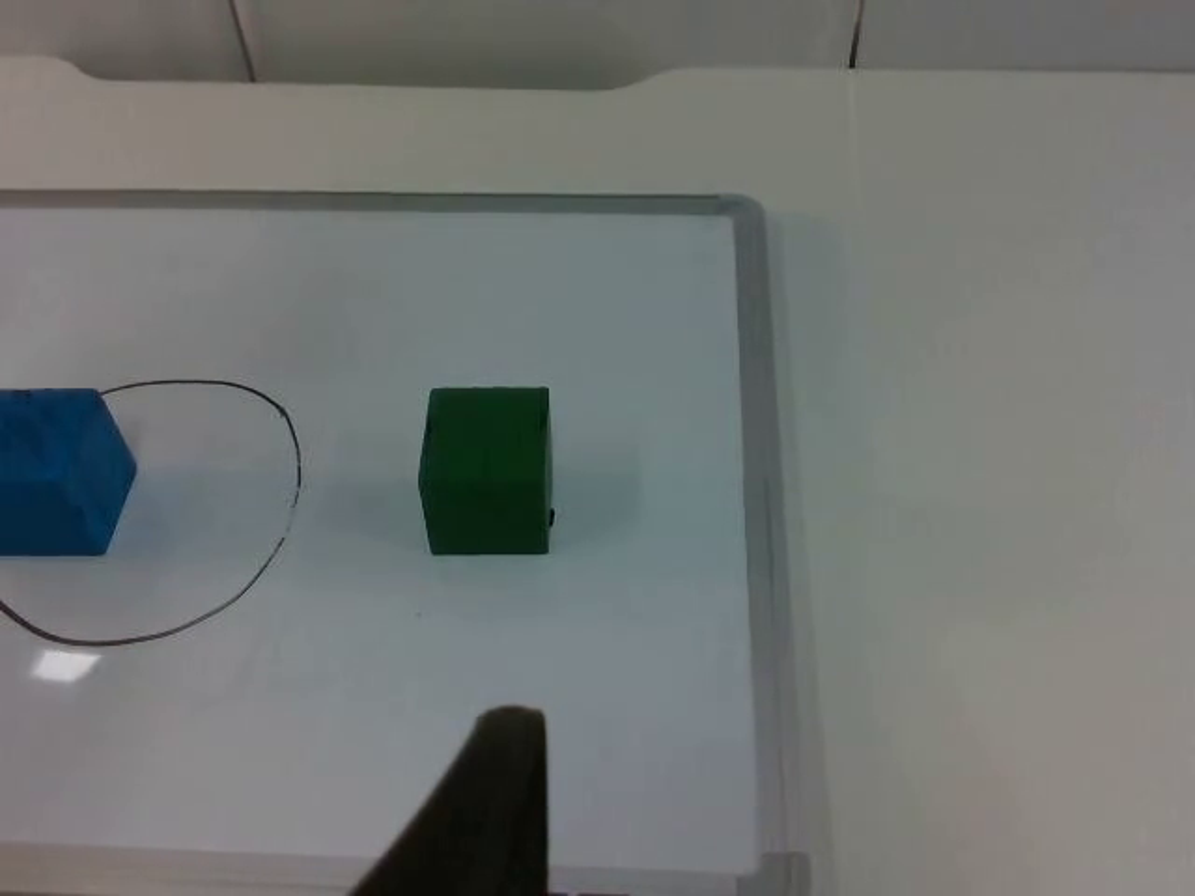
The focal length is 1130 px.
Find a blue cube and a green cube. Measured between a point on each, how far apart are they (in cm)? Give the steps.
Blue cube: pixel (56, 497), depth ≈ 44.5 cm
Green cube: pixel (488, 473), depth ≈ 43.8 cm
Difference across the image ≈ 16.7 cm
Depth difference = 44.5 - 43.8 = 0.7 cm
Distance = √(difference across the image² + depth difference²) = √(16.7² + 0.7²) = 16.7 cm
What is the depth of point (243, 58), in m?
0.77
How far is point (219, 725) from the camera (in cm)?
42.7
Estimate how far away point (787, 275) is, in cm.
59.2
